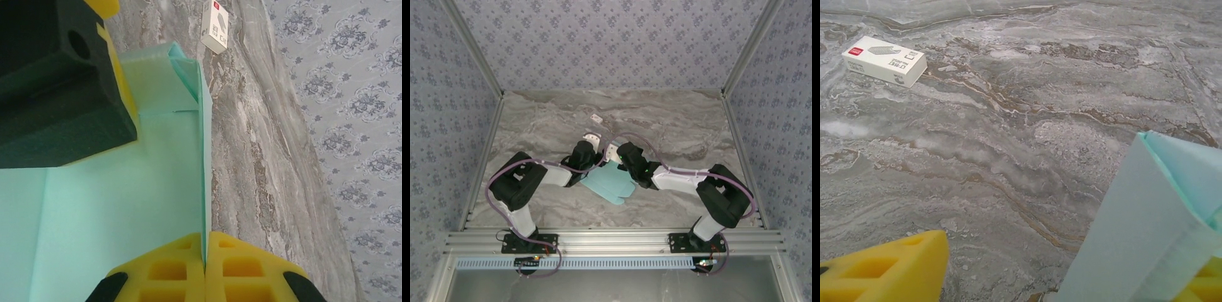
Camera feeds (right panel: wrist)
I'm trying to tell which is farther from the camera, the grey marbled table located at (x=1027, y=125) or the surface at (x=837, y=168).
The grey marbled table located at (x=1027, y=125) lies farther out.
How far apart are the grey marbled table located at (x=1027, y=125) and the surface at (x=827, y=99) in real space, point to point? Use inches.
Around 6.0 in.
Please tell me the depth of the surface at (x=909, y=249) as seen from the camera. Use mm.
The depth is 74 mm.
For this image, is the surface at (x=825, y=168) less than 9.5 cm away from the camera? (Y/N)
N
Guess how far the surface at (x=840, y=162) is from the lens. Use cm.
15.6 cm or so.
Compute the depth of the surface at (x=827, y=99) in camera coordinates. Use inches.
Maybe 7.2 in.
